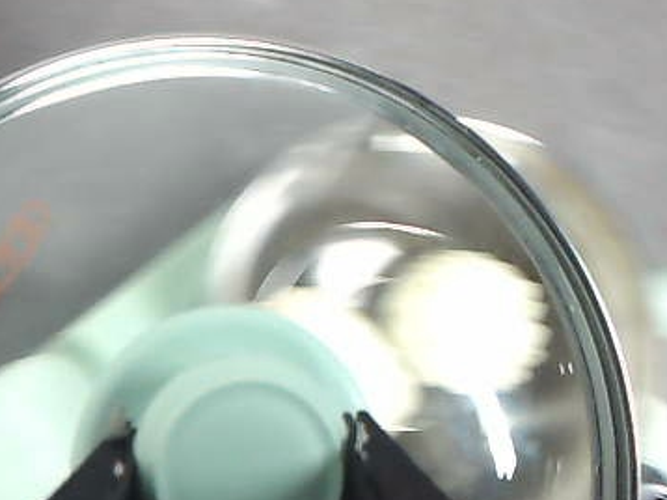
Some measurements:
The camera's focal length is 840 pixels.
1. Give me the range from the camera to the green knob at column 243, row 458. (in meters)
About 0.106 meters.
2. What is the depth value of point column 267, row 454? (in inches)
About 4.2 inches.
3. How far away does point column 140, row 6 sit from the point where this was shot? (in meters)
About 0.449 meters.
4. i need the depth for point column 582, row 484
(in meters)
About 0.164 meters.
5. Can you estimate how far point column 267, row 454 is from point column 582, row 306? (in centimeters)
About 8.6 centimeters.
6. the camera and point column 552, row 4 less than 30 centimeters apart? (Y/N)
N.
